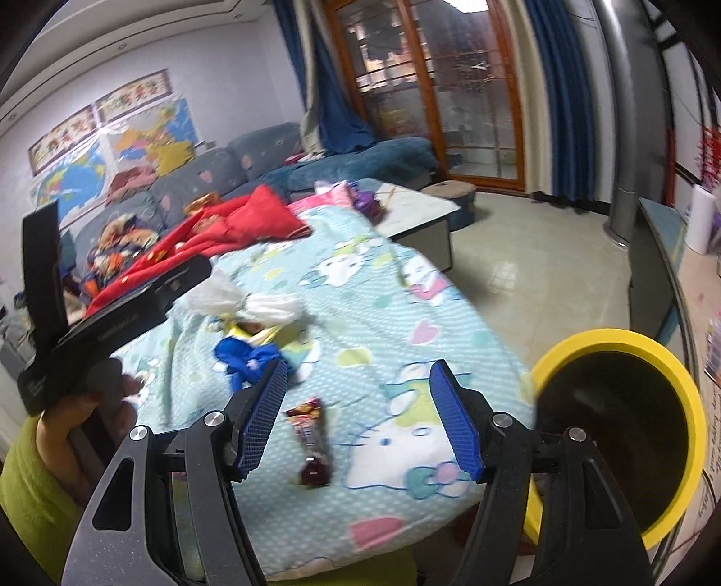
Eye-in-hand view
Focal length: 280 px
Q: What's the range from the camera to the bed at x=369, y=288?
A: 13.1 inches
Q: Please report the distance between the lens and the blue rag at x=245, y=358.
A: 9.4 inches
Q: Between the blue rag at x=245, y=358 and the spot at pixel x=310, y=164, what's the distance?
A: 84.7 inches
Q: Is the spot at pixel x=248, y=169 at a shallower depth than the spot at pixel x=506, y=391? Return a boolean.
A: false
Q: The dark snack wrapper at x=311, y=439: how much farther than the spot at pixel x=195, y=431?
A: 4.5 inches
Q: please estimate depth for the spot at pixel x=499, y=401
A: 6.8 inches
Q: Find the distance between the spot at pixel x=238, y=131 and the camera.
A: 100.4 inches
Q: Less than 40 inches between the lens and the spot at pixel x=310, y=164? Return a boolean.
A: false
